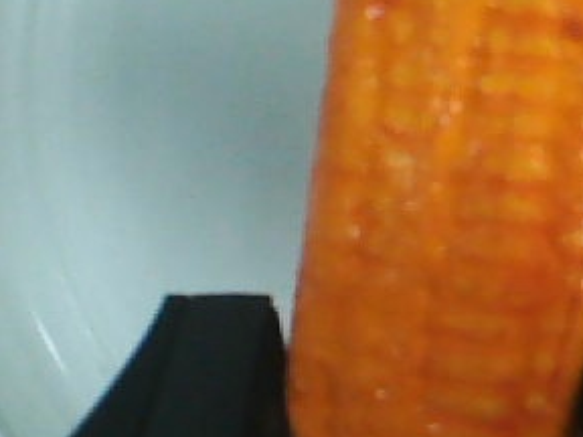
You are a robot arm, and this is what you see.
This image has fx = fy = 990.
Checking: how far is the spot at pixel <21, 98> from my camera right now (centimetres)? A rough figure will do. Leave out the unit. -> 21
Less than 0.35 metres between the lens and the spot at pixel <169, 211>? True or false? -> True.
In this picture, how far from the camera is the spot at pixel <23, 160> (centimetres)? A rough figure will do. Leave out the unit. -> 21
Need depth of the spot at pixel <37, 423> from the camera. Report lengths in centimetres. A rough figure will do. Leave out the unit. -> 20
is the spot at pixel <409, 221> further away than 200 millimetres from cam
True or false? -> False.
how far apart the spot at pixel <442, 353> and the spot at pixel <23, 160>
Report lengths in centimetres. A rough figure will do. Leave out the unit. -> 13
